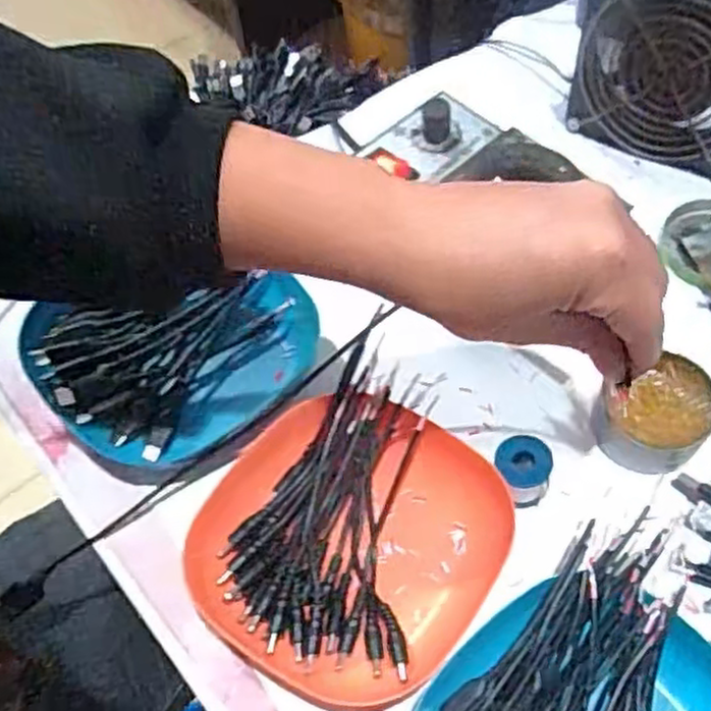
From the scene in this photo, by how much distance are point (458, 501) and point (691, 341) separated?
0.183 m

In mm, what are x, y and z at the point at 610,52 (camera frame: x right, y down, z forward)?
(160, -182, 476)

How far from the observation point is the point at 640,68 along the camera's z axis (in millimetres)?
473

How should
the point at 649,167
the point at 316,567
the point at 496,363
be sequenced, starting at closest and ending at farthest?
the point at 316,567
the point at 496,363
the point at 649,167

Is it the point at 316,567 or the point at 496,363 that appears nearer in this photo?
the point at 316,567

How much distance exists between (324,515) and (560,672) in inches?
5.42

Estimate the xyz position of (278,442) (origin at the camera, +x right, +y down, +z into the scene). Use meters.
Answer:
(-0.037, 0.047, 0.384)

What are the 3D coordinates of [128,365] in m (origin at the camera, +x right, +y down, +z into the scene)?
(-0.119, 0.010, 0.428)

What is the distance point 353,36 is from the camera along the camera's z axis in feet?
4.521

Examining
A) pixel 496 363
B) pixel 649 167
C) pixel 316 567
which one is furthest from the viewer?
pixel 649 167

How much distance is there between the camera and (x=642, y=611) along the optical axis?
30.7 centimetres

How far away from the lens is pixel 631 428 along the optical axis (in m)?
0.386

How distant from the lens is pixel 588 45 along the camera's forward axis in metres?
0.483

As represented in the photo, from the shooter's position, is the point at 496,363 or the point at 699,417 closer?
the point at 699,417

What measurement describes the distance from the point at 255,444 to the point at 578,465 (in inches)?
6.73

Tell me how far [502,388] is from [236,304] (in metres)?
0.157

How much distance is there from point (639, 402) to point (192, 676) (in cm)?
26.6

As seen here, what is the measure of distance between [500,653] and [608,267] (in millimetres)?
174

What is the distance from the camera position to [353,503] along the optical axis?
371mm

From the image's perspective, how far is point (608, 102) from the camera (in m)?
0.496

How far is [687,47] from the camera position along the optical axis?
45.1 centimetres

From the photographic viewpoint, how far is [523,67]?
1.822ft
